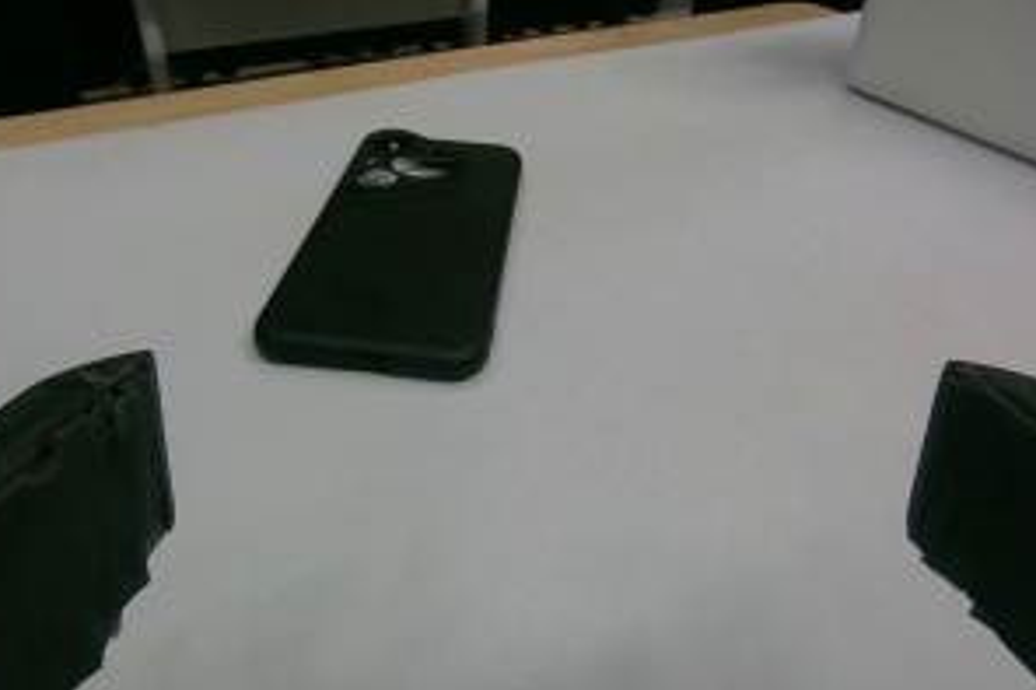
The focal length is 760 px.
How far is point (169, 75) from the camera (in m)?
1.630
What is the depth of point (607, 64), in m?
0.487
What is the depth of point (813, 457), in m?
0.224
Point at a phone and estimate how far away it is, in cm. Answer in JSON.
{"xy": [383, 299], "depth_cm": 26.2}
